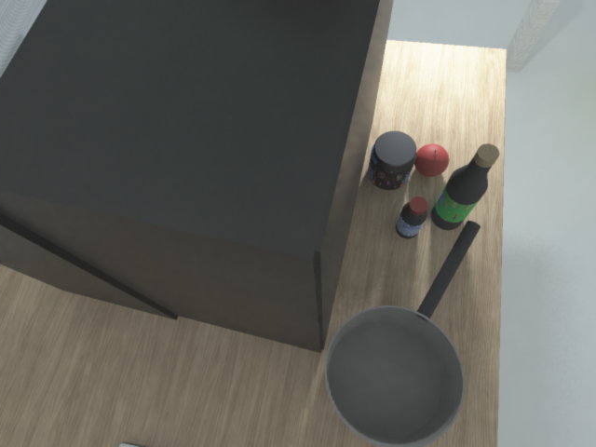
The z-distance from the camera to the spot at pixel (97, 12) is 0.345 m.
The camera sees the pot at pixel (399, 367) at a depth of 0.741 m.
The jar at pixel (392, 160) has a depth from the camera of 0.788 m.
The camera is separated from the bottle at pixel (464, 189) by 0.697 m.
The camera depth at the spot at pixel (413, 142) is 0.800 m.
In this image, the depth of the spot at pixel (320, 47) is roughly 0.315 m.
The camera depth at the spot at pixel (334, 351) is 0.756 m.
In the comparison between the spot at pixel (561, 237) and the spot at pixel (218, 398), the closer to the camera is the spot at pixel (218, 398).
